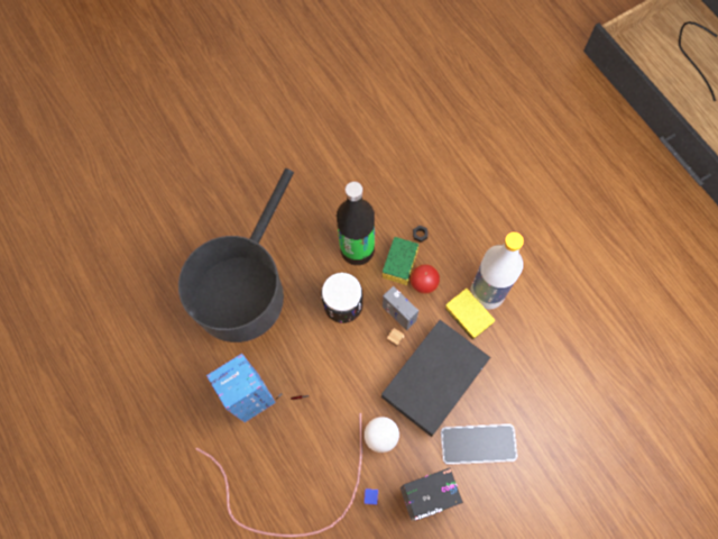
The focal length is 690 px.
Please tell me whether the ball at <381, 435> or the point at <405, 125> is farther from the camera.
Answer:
the point at <405, 125>
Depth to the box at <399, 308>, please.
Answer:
about 1.40 m
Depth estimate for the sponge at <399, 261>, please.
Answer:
about 1.49 m
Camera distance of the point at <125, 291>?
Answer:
about 1.52 m
